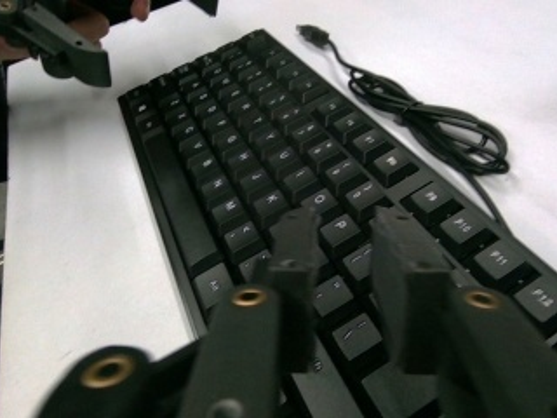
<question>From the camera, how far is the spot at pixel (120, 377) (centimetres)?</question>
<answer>5.7 centimetres from the camera.</answer>
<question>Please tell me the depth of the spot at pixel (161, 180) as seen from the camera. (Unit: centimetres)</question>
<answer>I'd estimate 21.9 centimetres.</answer>
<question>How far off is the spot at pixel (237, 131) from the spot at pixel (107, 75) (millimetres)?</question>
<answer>About 76 millimetres, straight-line.</answer>
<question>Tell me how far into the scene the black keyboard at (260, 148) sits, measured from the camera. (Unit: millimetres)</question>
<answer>Roughly 211 millimetres.</answer>
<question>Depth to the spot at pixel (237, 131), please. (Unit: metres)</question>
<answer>I'd say 0.237 metres.</answer>
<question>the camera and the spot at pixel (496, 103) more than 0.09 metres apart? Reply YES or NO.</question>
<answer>YES.</answer>
